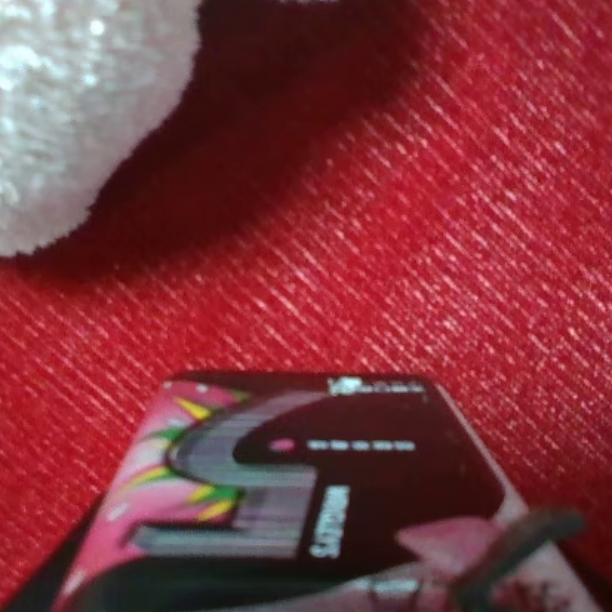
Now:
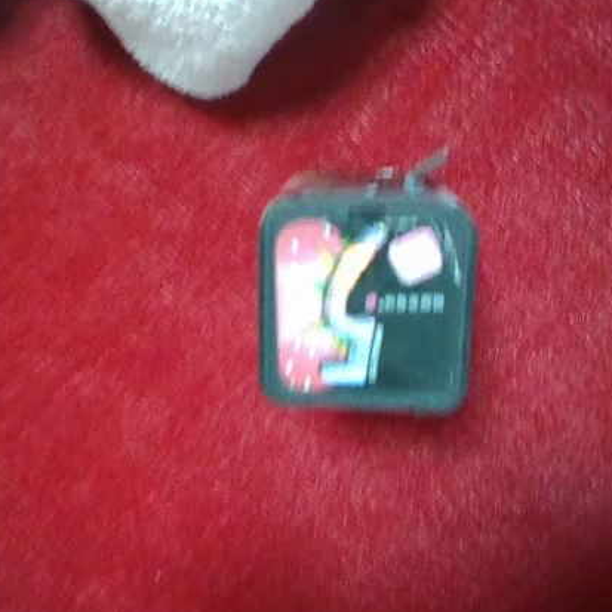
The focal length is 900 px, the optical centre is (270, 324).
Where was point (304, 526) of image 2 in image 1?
out of view
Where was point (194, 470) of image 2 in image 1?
out of view
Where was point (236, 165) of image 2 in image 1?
[79, 356]
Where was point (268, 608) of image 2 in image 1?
out of view
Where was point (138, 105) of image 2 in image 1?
out of view
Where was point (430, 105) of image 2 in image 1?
[419, 247]
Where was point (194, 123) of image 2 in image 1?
out of view
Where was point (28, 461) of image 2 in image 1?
out of view
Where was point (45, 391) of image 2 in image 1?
out of view
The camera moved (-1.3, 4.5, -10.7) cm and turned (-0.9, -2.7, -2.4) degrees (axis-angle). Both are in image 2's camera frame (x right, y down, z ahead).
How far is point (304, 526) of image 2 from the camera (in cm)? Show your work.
In image 1: out of view, so can't triangulate
Depth ≈ 27.5 cm
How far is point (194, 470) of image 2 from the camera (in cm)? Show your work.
In image 1: out of view, so can't triangulate
Depth ≈ 27.3 cm
